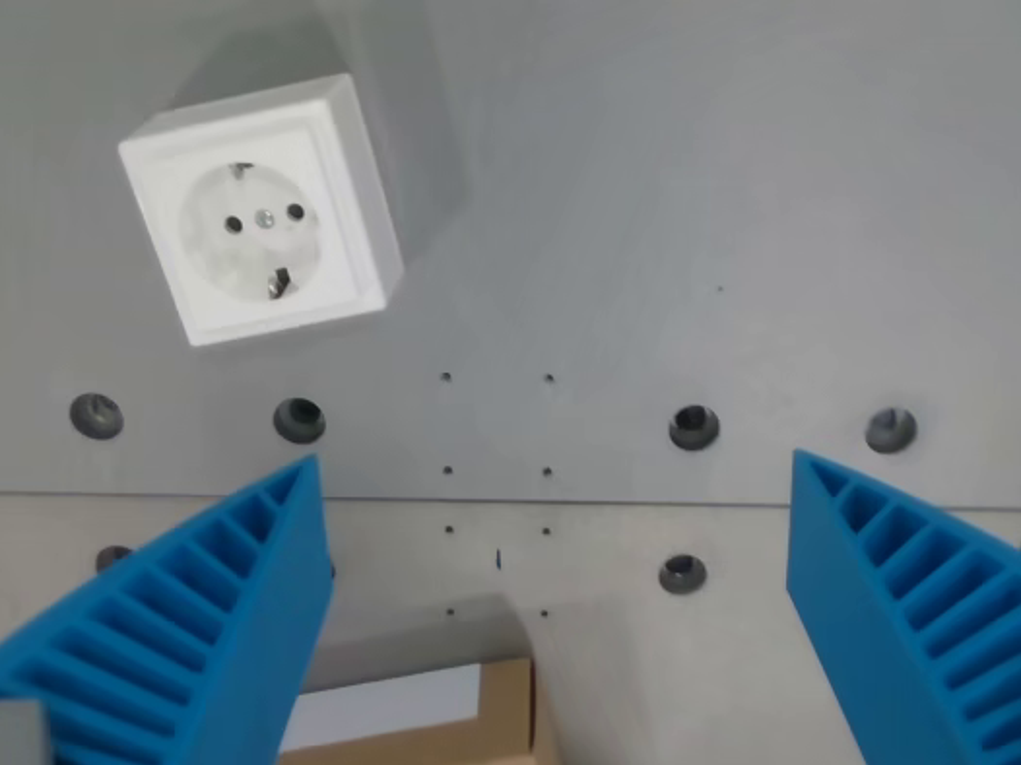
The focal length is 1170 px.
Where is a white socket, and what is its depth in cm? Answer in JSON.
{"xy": [257, 185], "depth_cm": 34.3}
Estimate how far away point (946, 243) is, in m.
0.390
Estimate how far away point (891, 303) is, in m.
0.399
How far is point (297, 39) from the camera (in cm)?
36.1
